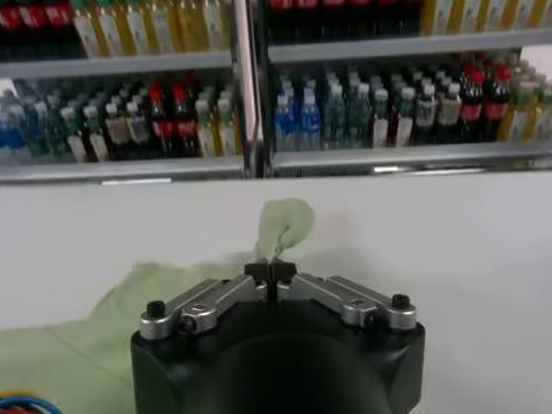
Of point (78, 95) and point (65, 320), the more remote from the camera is point (78, 95).
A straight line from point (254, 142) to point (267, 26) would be 32 cm long.
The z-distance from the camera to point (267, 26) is 101 cm.
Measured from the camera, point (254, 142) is 113 cm away.
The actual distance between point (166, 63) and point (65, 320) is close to 96 cm.
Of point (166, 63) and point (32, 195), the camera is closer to point (32, 195).
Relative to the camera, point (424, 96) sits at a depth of 111 cm.
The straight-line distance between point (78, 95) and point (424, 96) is 114 cm.
